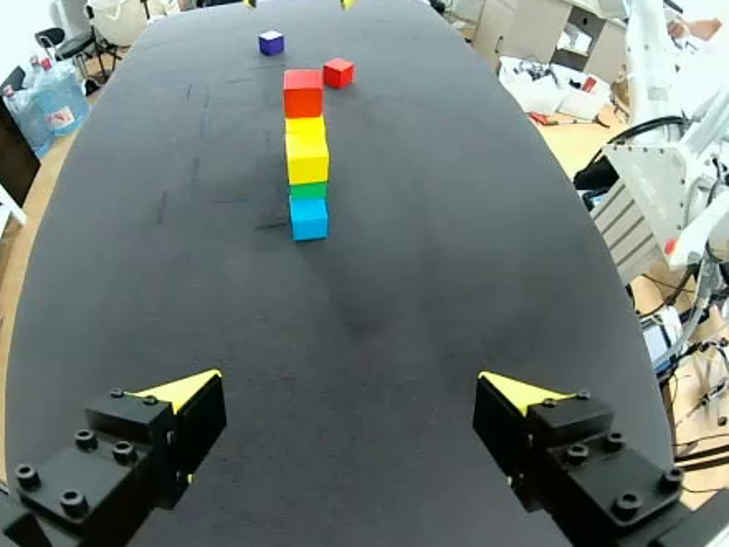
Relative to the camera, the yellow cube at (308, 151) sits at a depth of 25.5 centimetres.
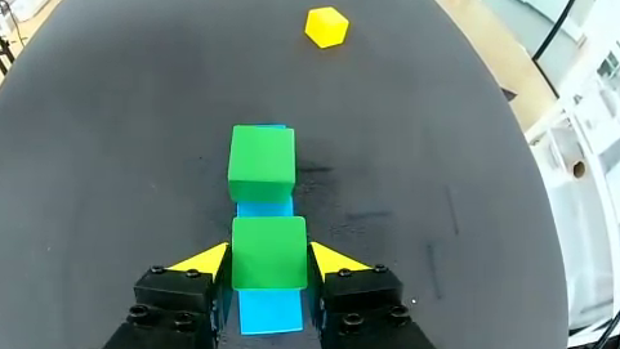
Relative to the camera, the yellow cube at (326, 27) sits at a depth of 24.6 centimetres.
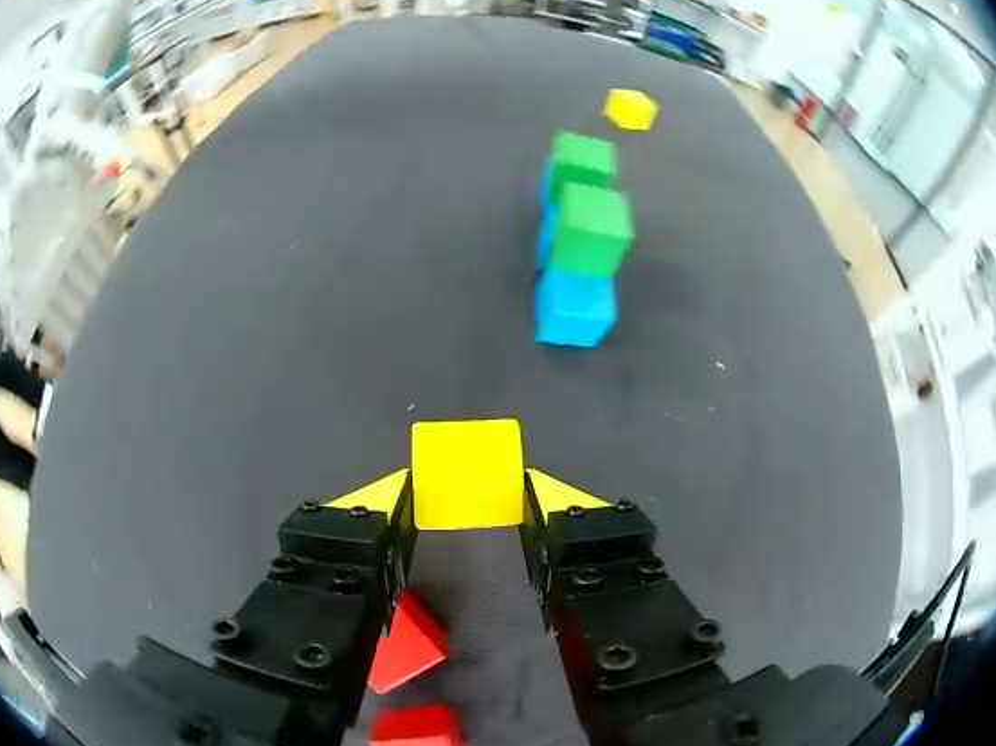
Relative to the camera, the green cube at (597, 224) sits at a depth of 14.8 centimetres.
